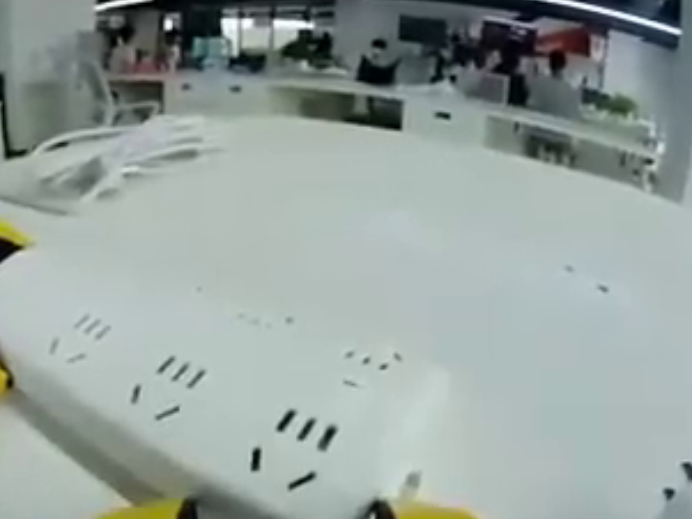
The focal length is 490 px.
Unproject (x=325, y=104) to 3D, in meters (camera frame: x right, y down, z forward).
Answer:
(-0.108, -0.926, 2.799)

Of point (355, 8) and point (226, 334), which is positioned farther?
point (355, 8)

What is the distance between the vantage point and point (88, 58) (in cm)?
302.6

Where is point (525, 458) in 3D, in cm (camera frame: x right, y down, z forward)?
(6.7, 7.0, 15.7)

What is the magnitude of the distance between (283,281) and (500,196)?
341mm

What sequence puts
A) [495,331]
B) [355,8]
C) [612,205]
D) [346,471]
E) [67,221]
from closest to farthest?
1. [346,471]
2. [495,331]
3. [67,221]
4. [612,205]
5. [355,8]

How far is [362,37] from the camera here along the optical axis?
4.626 metres

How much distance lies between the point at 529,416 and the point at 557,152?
11.851 ft

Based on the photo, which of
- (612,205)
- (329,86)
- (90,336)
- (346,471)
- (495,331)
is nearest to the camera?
(346,471)

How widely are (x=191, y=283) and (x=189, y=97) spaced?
2.813 m

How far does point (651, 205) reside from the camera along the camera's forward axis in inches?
25.66

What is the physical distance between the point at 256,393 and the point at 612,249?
1.267 ft

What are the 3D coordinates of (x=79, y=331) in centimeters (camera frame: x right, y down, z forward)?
(-9.6, 2.5, 15.6)

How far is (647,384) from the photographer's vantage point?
20.5 cm

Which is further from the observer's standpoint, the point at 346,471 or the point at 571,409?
the point at 571,409

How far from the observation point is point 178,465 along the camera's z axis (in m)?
0.116

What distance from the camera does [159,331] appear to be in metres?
0.160

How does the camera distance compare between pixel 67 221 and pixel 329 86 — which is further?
pixel 329 86

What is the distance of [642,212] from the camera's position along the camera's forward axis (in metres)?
0.590

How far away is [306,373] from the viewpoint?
146mm

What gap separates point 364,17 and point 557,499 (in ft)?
16.784

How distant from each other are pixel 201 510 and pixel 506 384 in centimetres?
13.9

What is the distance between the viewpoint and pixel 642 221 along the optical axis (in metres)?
0.534
